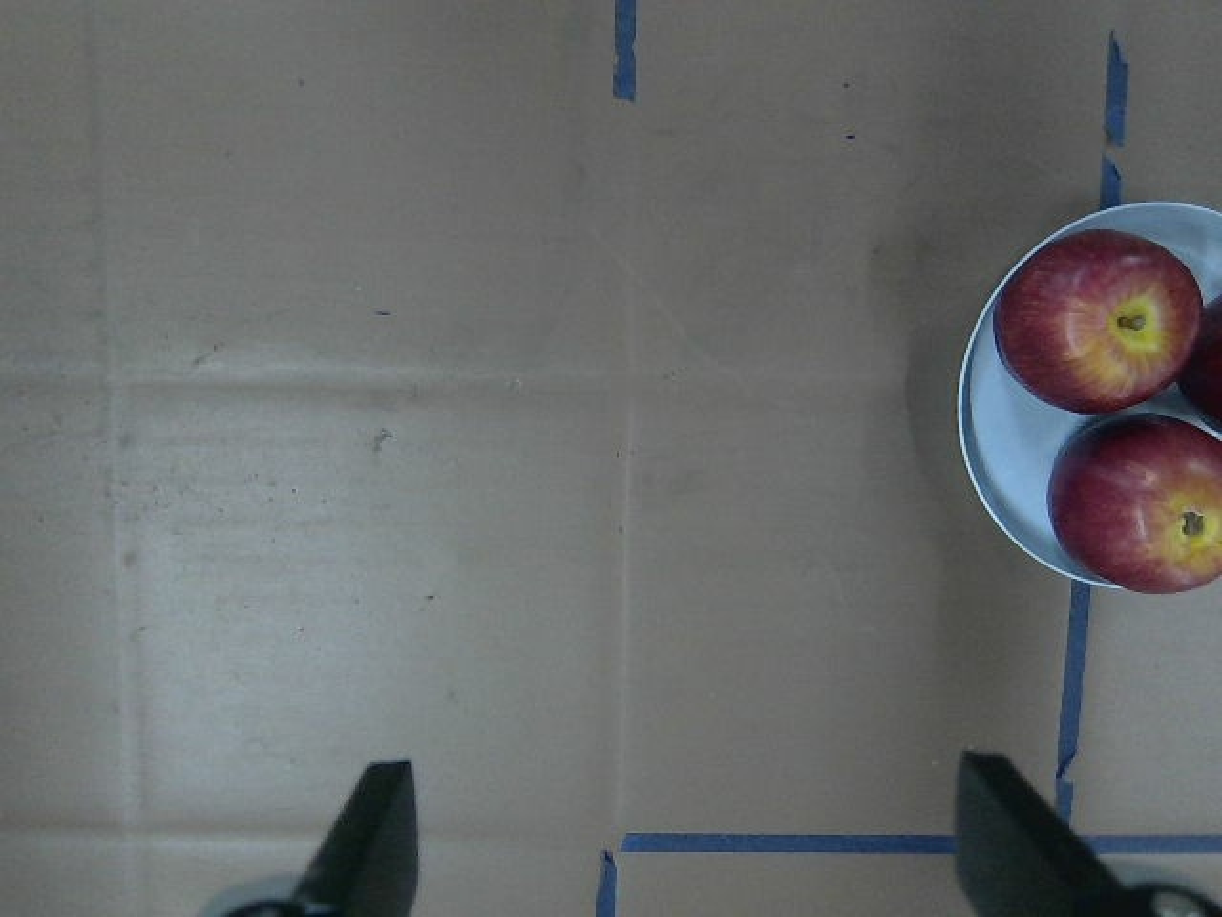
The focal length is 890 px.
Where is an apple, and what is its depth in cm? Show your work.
Location: (1096, 319)
Endpoints: (1011, 277), (1185, 364)
Size in the image = √((1185 - 1011)² + (364 - 277)²) = 195 px
True size ≈ 7.8 cm
Distance from the camera = focal length × true size / size in the image = 890 × 7.8 / 195 = 35.6 cm
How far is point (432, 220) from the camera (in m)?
0.425
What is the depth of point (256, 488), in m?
0.437
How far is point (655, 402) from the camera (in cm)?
43.6
